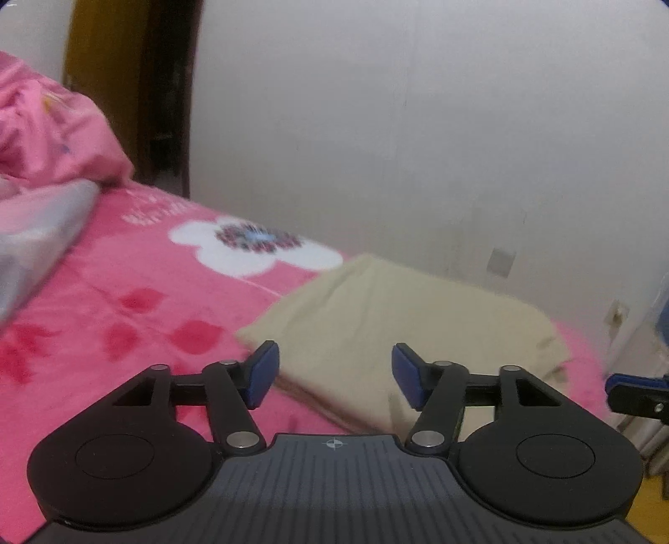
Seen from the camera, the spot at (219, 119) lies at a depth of 131.6cm.
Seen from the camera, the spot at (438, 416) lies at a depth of 7.0cm.
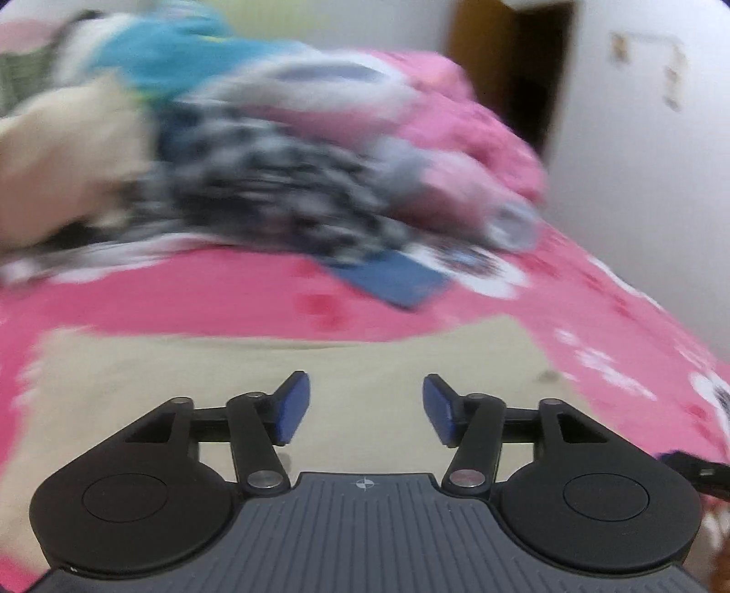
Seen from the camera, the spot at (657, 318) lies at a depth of 49.9cm.
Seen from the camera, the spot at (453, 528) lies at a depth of 4.7cm.
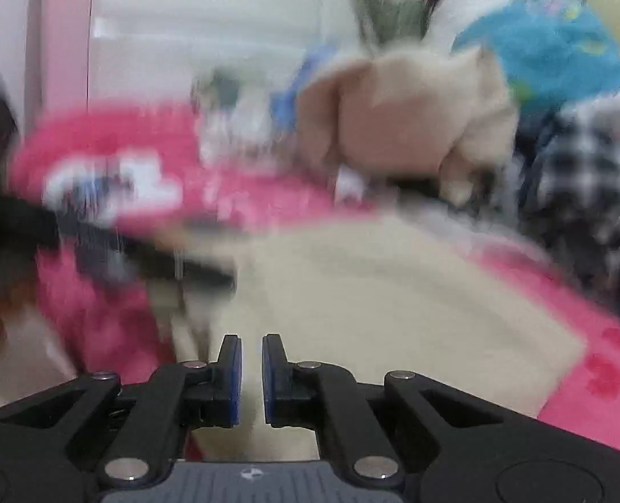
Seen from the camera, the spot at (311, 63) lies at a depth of 62.2cm.
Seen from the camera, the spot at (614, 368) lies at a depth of 33.7cm.
